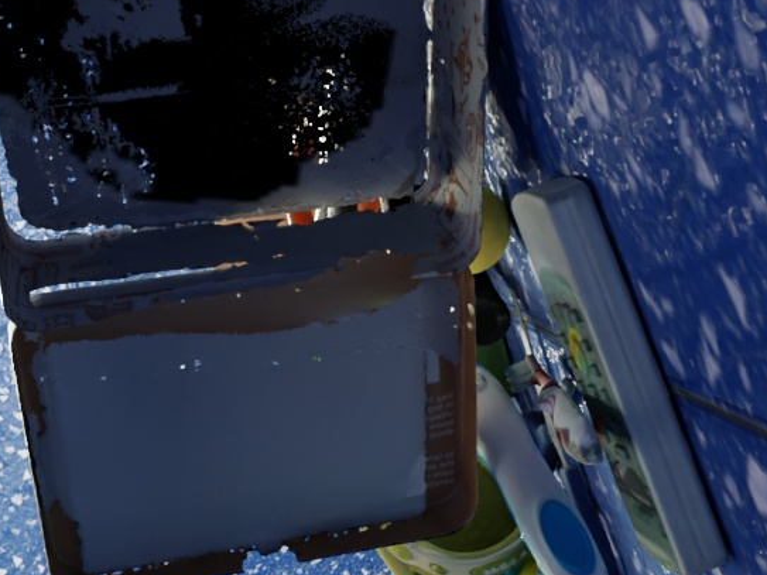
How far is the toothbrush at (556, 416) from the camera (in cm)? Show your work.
Edges: (523, 360), (598, 464)
Actual span parallel to the image plane ≈ 4.9 cm
Span in pixels = √((598 - 523)² + (464 - 360)²) = 128 px
Focal length ≈ 1300 px
Depth = focal length · actual span / span in pixels = 1300 · 4.9 / 128 = 49.8 cm
